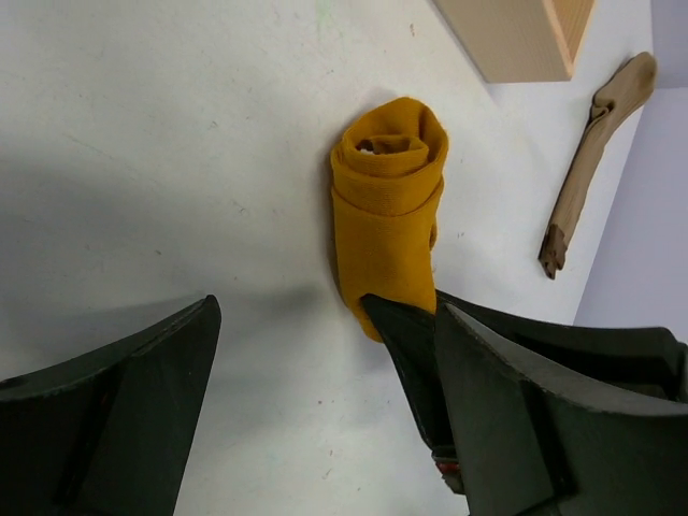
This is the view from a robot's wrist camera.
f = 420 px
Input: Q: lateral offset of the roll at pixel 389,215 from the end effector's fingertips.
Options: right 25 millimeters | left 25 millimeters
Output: right 25 millimeters
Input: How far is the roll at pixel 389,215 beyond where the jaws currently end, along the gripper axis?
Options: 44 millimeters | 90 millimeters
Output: 44 millimeters
